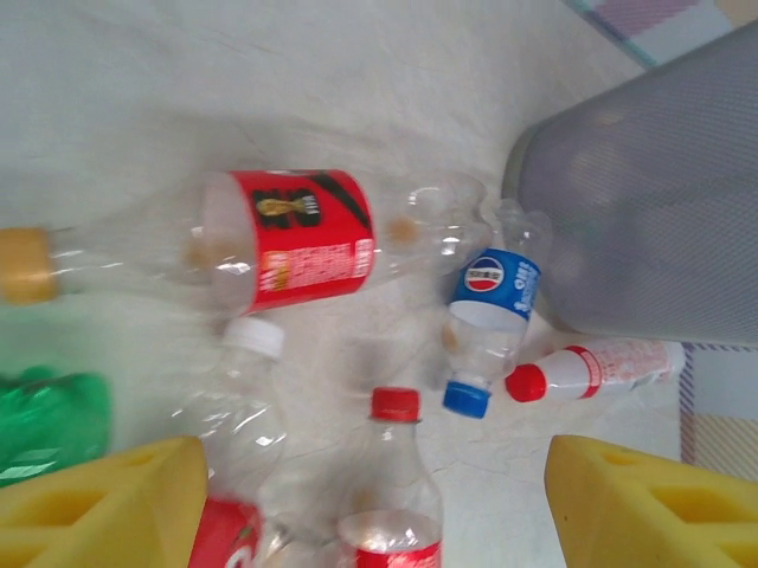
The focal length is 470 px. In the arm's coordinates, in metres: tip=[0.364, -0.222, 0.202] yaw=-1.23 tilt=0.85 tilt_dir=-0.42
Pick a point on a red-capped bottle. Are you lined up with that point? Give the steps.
Red-capped bottle: at (391, 511)
Where the gripper would land if it went straight down: (154, 392)
Gap right in the image ≈ 0.118 m
Gap up in the image ≈ -0.072 m
Image right, in the arm's axes = (cos(yaw), sin(yaw)) = (cos(-1.23), sin(-1.23)) = (0.334, -0.942)
Image up, in the arm's axes = (-sin(yaw), cos(yaw)) = (0.942, 0.334)
Move = gap right × image right + gap up × image up = 0.118 × (0.334, -0.942) + (-0.072) × (0.942, 0.334) = (-0.028, -0.135) m
Target = tip + move = (0.364, -0.222) + (-0.028, -0.135) = (0.336, -0.357) m
Distance to move = √((-0.028)² + (-0.135)²) = 0.138 m
Lined up (within 0.02 m)? 0.138 ≥ 0.02, so no
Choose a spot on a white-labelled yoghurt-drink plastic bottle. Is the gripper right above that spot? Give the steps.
White-labelled yoghurt-drink plastic bottle: at (614, 366)
Where the gripper would land if it went straight down: (154, 392)
Gap right in the image ≈ 0.358 m
Gap up in the image ≈ 0.002 m
Image right, in the arm's axes = (cos(yaw), sin(yaw)) = (cos(-1.23), sin(-1.23)) = (0.334, -0.942)
Image up, in the arm's axes = (-sin(yaw), cos(yaw)) = (0.942, 0.334)
Move = gap right × image right + gap up × image up = 0.358 × (0.334, -0.942) + 0.002 × (0.942, 0.334) = (0.121, -0.337) m
Target = tip + move = (0.364, -0.222) + (0.121, -0.337) = (0.485, -0.559) m
Distance to move = √(0.121² + (-0.337)²) = 0.358 m
Lined up (within 0.02 m)? 0.358 ≥ 0.02, so no
